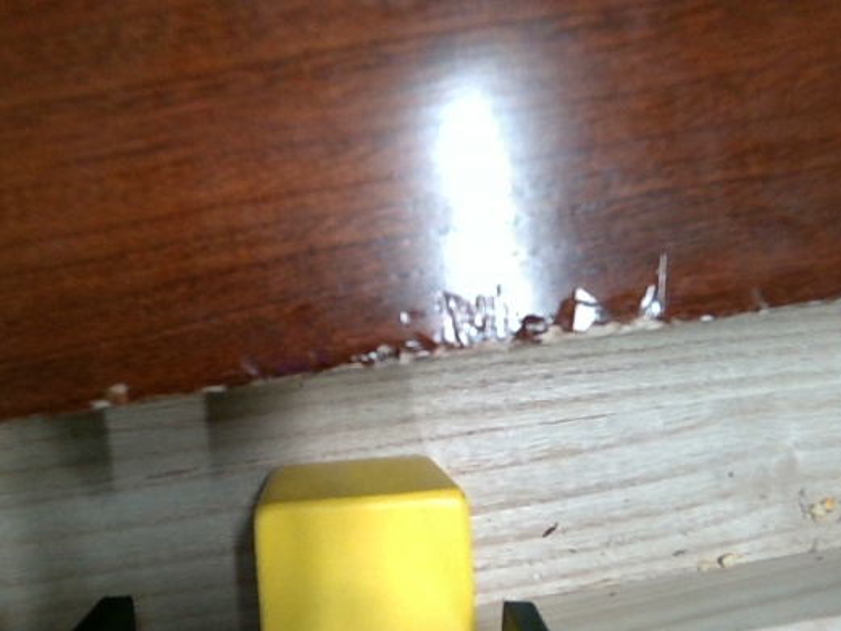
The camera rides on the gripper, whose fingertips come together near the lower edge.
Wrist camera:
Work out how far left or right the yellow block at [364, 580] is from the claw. 0.4 inches to the right.
